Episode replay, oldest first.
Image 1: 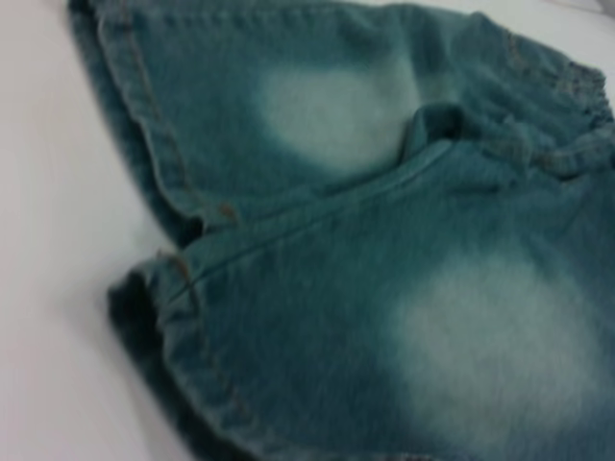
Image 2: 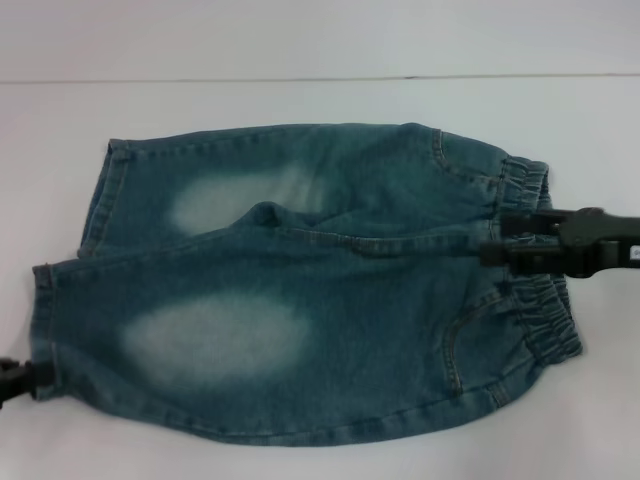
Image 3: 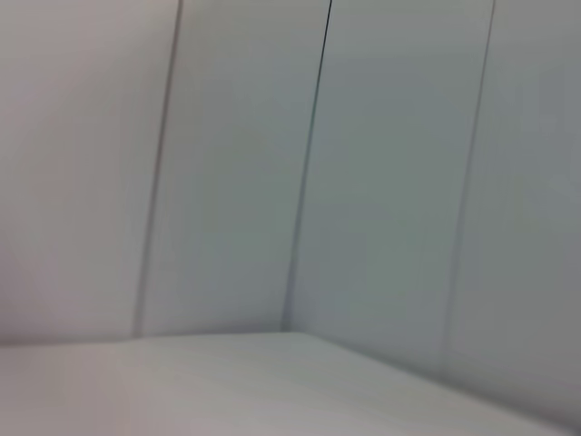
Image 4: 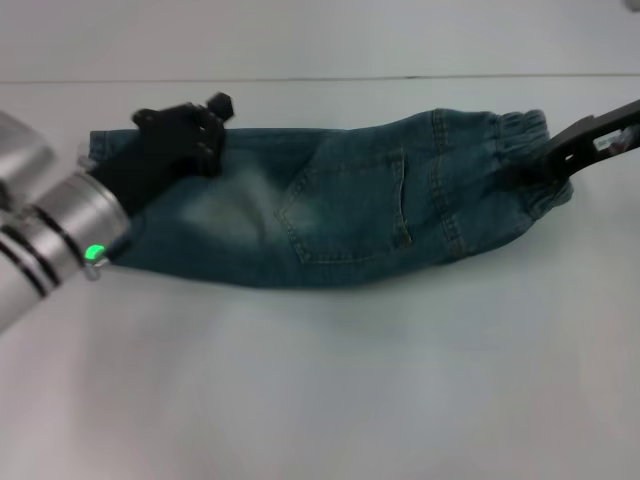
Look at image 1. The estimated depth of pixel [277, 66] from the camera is 0.360 meters.
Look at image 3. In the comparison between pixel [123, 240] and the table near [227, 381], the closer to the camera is the table near [227, 381].
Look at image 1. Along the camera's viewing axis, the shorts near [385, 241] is 0.301 meters out.
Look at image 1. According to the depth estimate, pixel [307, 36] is 0.395 meters from the camera.
